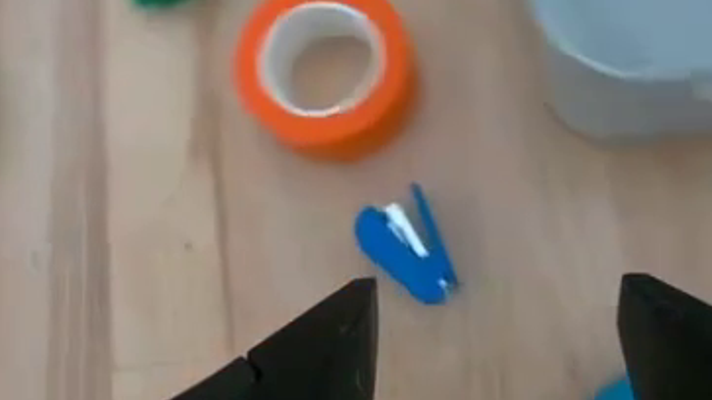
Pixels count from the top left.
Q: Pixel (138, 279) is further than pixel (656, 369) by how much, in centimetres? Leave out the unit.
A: 16.6
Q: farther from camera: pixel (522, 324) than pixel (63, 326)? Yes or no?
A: no
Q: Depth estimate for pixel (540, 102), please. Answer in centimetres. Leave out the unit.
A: 22.6
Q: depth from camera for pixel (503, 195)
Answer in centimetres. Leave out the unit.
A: 22.4
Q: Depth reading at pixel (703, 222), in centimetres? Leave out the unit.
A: 20.4
